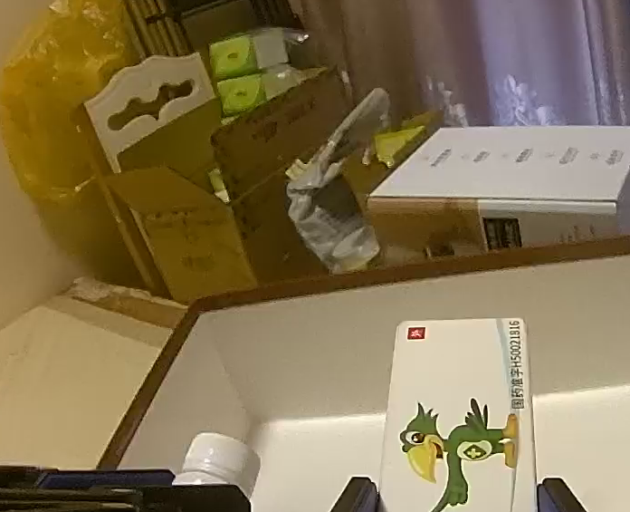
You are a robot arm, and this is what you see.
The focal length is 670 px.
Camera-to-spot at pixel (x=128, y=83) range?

141.5 cm

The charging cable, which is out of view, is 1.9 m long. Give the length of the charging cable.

1.9 m

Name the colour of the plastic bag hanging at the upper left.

Yellow

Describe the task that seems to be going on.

Gripping or handling a medicine box

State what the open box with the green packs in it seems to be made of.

Cardboard

